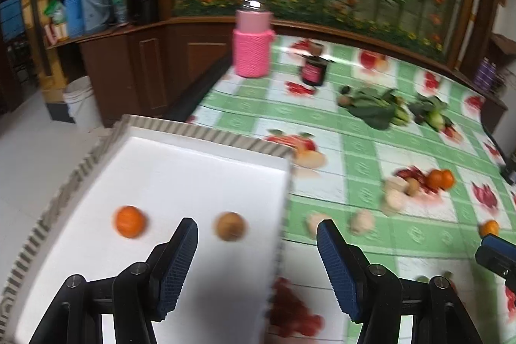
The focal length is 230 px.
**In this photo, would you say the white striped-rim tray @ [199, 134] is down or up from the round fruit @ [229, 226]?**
Up.

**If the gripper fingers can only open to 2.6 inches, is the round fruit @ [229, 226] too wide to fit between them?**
Nope.

